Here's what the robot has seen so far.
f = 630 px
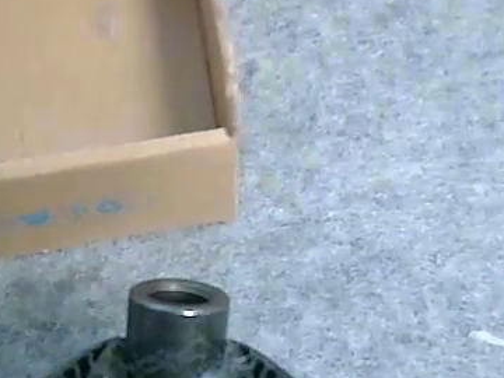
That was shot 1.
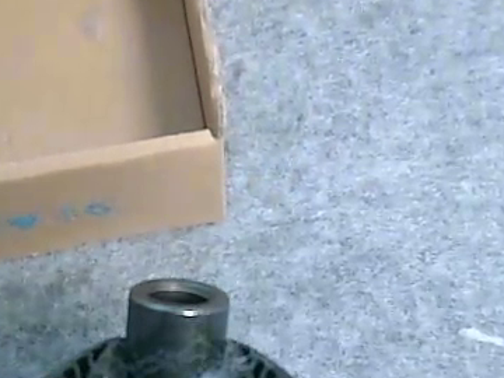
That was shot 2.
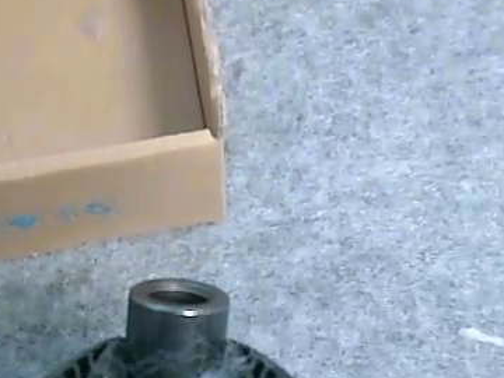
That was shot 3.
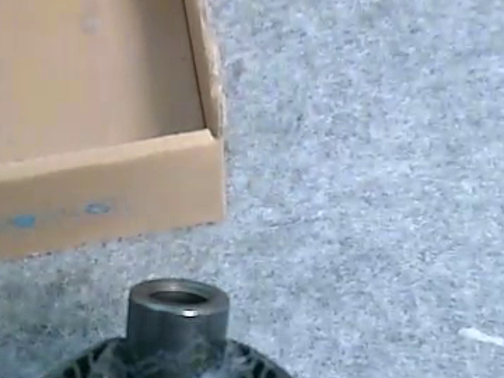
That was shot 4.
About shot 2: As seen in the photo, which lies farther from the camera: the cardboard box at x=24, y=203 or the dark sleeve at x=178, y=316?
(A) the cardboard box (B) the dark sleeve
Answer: (A) the cardboard box
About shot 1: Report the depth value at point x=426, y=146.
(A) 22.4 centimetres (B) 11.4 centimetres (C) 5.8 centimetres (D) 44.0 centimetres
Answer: (A) 22.4 centimetres
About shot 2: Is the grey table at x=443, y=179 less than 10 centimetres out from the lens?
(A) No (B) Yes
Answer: (A) No
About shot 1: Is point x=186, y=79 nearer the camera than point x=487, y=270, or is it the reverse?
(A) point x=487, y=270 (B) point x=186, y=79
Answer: (A) point x=487, y=270
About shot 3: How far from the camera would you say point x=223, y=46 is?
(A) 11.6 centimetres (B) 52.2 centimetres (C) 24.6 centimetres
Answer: (C) 24.6 centimetres
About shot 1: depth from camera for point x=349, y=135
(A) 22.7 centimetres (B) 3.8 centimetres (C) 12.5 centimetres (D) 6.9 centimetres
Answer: (A) 22.7 centimetres
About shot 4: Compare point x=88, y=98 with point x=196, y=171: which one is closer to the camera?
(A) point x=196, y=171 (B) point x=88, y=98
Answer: (A) point x=196, y=171
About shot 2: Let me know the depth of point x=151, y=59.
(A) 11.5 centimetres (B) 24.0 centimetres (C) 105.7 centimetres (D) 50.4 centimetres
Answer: (B) 24.0 centimetres
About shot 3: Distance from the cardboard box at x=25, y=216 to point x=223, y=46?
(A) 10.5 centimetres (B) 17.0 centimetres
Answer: (A) 10.5 centimetres
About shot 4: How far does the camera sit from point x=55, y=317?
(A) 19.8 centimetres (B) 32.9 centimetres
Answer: (A) 19.8 centimetres
